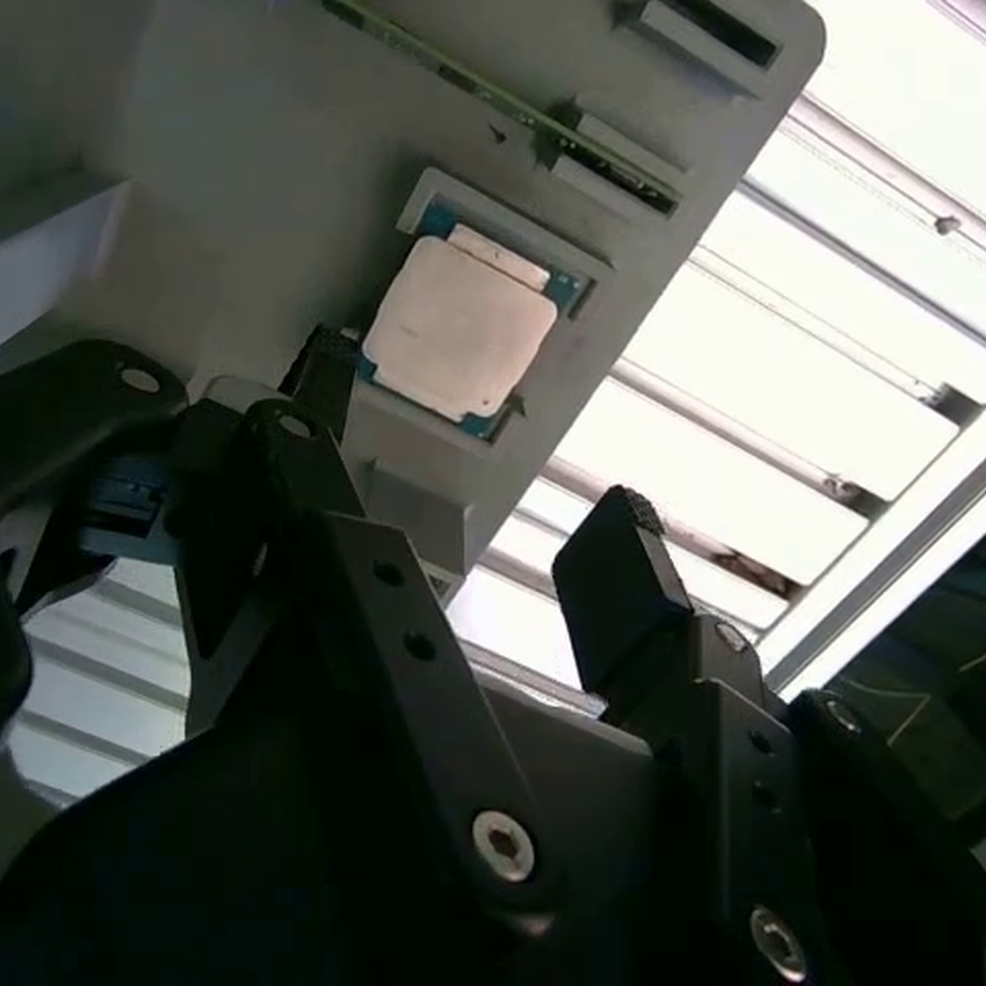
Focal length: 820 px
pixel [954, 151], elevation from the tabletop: 0.0 in
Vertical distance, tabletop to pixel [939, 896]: 6.9 in
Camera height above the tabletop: 8.9 in
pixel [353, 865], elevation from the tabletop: 7.3 in
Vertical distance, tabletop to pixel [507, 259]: 0.7 in
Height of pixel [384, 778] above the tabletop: 7.1 in
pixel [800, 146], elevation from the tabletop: 0.0 in
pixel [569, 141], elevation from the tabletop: 0.9 in
